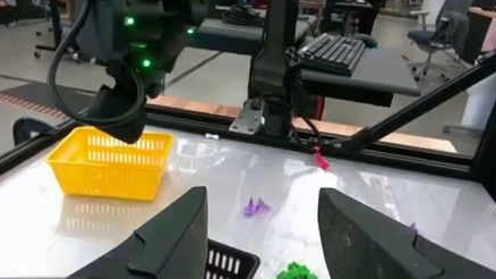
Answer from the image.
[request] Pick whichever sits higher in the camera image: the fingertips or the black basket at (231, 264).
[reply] the fingertips
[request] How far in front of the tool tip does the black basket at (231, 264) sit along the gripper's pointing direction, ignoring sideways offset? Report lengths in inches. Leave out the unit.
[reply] 7.5
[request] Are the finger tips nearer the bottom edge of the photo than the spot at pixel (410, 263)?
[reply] no
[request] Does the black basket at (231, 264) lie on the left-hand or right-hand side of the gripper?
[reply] left
